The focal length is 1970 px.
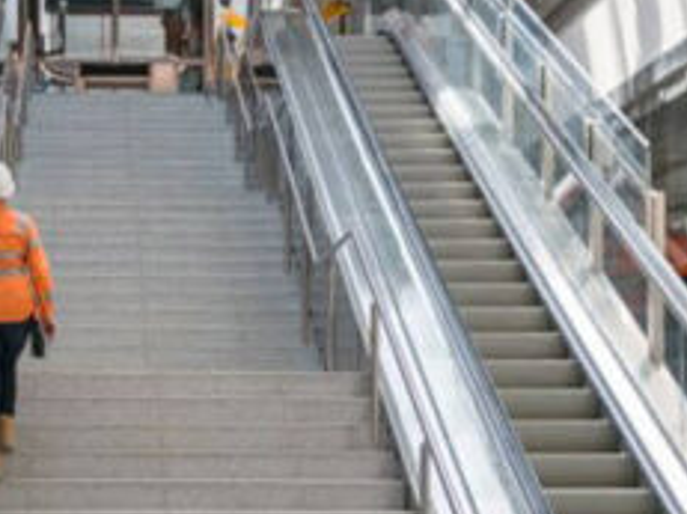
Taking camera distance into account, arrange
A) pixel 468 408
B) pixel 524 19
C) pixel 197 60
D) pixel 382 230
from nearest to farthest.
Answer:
pixel 468 408, pixel 382 230, pixel 524 19, pixel 197 60

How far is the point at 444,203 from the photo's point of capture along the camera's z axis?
492 inches

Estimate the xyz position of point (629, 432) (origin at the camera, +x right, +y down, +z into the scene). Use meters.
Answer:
(1.25, 0.78, 8.83)

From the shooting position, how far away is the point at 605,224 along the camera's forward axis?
33.1ft

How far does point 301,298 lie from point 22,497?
410cm

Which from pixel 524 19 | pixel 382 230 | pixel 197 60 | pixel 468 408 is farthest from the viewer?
pixel 197 60

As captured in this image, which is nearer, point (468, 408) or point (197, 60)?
point (468, 408)

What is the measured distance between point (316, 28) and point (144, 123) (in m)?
3.54

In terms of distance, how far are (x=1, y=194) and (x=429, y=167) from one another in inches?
178

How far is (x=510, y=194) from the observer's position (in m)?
12.1

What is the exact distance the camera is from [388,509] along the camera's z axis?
8.58 meters

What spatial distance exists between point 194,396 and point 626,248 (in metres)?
2.22

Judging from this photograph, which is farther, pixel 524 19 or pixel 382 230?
pixel 524 19

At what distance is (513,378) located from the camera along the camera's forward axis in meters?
9.79

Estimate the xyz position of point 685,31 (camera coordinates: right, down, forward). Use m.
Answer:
(2.72, -1.80, 16.23)

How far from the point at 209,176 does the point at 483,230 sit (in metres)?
4.58

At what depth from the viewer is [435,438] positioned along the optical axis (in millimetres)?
8470

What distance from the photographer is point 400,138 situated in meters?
14.2

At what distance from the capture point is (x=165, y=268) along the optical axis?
13.2 m

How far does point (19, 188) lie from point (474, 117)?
143 inches

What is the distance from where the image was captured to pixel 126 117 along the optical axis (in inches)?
739

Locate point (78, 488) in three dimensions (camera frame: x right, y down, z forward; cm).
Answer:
(-118, 104, 871)
